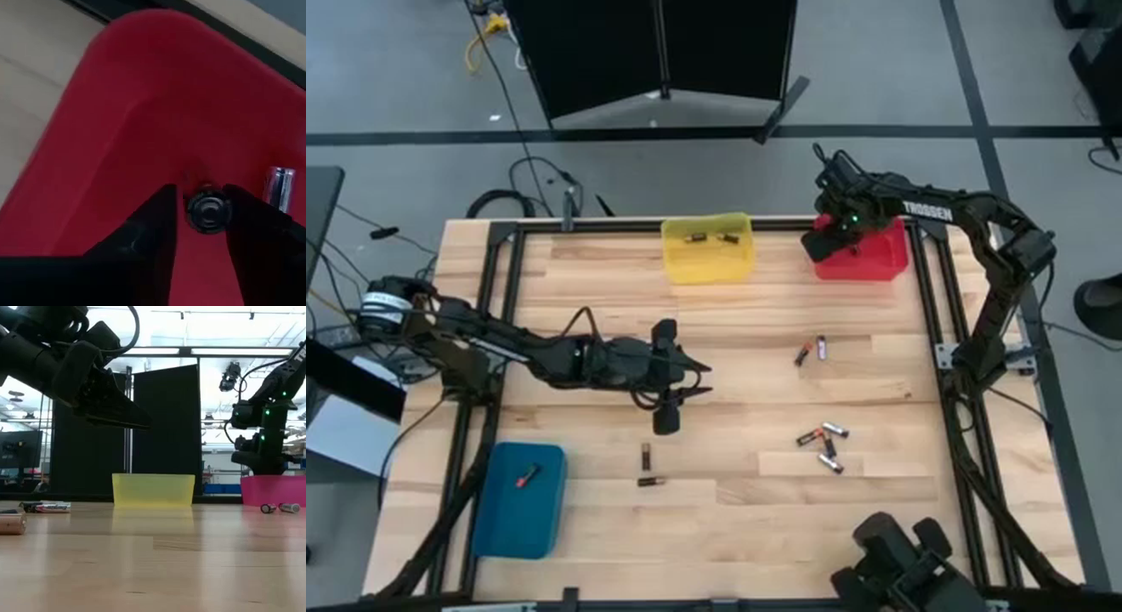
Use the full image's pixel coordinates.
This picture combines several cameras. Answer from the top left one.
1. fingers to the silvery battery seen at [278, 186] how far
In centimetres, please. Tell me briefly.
Approximately 5 centimetres.
